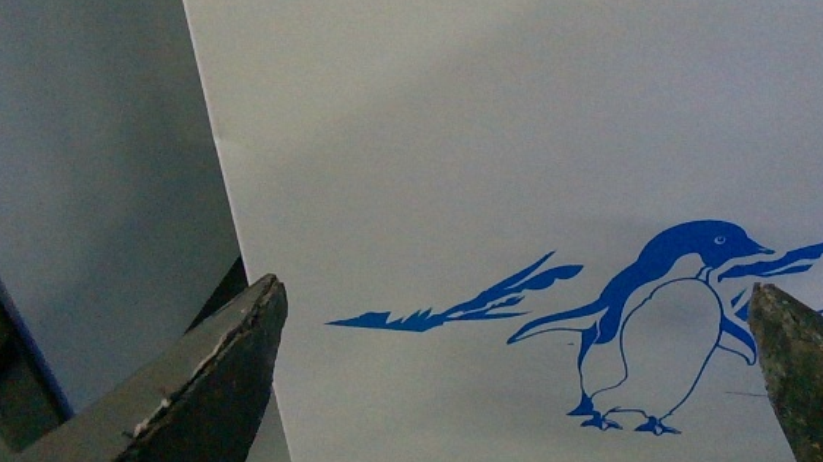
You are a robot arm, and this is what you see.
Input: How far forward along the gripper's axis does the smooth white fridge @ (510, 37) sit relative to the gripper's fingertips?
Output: Around 11 centimeters forward.
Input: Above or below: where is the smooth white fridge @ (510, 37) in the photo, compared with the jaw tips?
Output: In the photo, the smooth white fridge @ (510, 37) is above the jaw tips.
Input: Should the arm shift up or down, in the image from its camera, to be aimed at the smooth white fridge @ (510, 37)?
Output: Up, in its own frame.
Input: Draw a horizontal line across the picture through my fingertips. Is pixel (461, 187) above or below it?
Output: Pixel (461, 187) appears above the fingertips in the picture.
